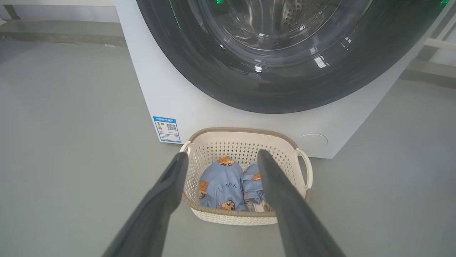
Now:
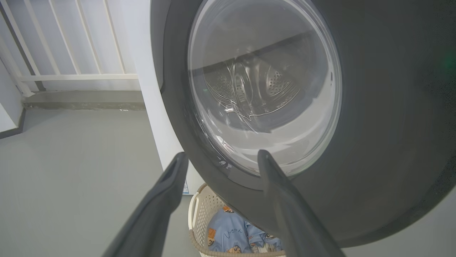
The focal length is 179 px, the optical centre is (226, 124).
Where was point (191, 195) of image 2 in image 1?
[181, 144]
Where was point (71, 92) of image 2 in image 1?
[48, 22]
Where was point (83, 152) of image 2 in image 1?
[63, 90]
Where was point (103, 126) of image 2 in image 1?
[85, 63]
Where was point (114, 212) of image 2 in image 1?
[97, 157]
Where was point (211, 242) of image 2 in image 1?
[202, 195]
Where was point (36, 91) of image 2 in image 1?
[8, 19]
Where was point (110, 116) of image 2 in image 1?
[94, 53]
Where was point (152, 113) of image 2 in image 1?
[133, 36]
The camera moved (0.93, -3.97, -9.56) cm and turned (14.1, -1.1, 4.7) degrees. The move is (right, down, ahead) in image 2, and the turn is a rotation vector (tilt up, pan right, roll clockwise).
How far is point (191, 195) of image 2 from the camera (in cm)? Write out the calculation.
Same point in image 1: (181, 144)
Lens distortion: small
With the camera's turn undone = (181, 144) rotated by (-14.1, 1.1, -4.7) degrees = (186, 194)
Shift in x = 186 − 191 = -5 px, too small to triangulate
Depth by eye ≈ 65.6 cm
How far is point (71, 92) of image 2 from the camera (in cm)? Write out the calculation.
Same point in image 1: (48, 22)
Lens distortion: too large to triangulate
Depth by eye ≈ 131.8 cm
